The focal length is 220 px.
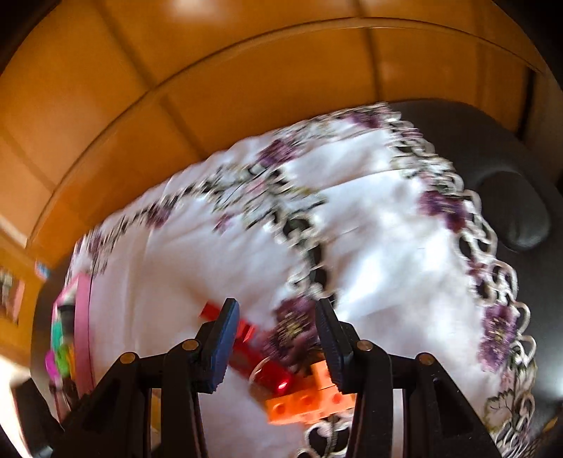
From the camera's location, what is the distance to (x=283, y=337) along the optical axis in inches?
6.42

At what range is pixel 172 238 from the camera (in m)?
0.267

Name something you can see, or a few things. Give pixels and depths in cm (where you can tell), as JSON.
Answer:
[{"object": "cylinder", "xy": [272, 375], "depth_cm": 13.0}, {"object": "orange brick", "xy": [310, 400], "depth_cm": 11.5}, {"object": "red block", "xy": [214, 311]}]

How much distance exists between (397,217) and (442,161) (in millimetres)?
116

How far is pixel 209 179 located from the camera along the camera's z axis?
29.9 centimetres

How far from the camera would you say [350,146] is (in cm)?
24.3

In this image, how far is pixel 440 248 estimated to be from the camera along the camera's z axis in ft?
0.497

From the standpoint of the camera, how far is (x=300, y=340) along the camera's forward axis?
0.158 metres

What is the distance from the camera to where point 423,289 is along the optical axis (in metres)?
0.143

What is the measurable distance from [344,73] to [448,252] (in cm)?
34.2

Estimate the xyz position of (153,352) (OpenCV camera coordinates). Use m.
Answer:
(-0.136, 0.117, 0.189)

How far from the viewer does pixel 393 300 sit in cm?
14.8

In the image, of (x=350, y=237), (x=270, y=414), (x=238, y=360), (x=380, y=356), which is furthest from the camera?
(x=350, y=237)

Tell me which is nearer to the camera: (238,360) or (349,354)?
(349,354)

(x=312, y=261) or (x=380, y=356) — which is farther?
(x=312, y=261)

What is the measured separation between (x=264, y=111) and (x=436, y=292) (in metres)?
0.373

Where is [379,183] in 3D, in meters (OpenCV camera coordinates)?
(0.109, -0.067, 0.205)

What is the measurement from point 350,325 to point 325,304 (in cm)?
2.0
